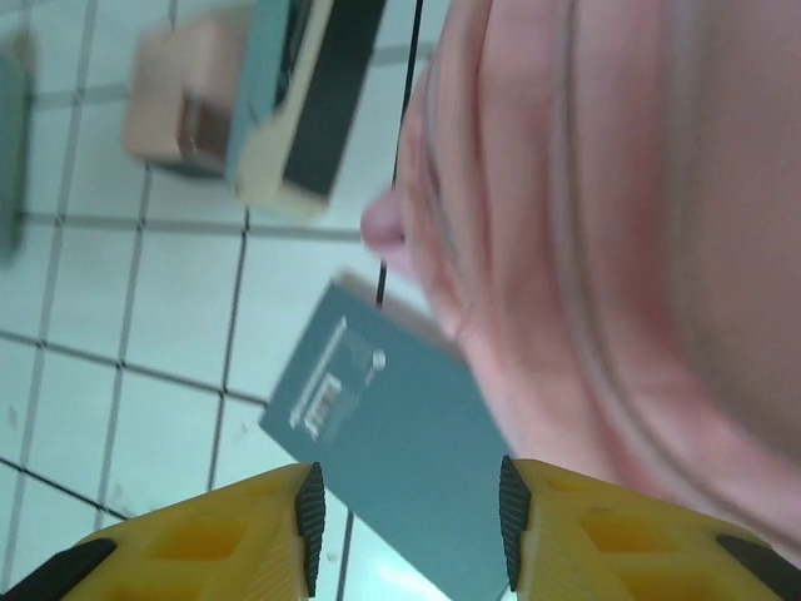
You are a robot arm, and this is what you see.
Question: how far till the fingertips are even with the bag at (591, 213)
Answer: That'd be 8.6 cm.

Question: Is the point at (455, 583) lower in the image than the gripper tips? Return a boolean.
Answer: True.

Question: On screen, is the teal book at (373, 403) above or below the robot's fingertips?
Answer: The teal book at (373, 403) appears above the robot's fingertips in the shot.

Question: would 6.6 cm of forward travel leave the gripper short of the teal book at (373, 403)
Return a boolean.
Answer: true

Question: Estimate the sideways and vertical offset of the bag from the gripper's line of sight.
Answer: Just 5.9 cm to the right and 2.8 cm up.

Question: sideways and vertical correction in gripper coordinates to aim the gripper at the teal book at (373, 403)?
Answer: In the tool frame, pointing the fingers straight at the teal book at (373, 403) calls for a shift of 1.5 cm to the left and 7.7 cm down.

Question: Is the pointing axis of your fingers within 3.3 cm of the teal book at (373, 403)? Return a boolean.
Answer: false

